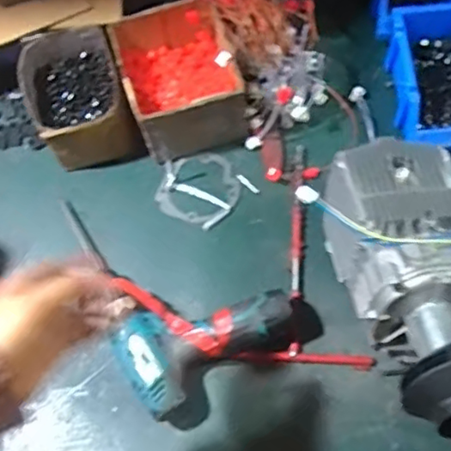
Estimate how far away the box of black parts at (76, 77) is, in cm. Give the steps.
Opposite edges: (53, 30), (98, 167)
Actual size ≈ 18.2 cm
Apparent size = √((98 - 53)² + (167 - 30)²) = 144 px
Focal length ≈ 580 px
Distance = focal length × actual size / apparent size = 580 × 18.2 / 144 = 73.3 cm
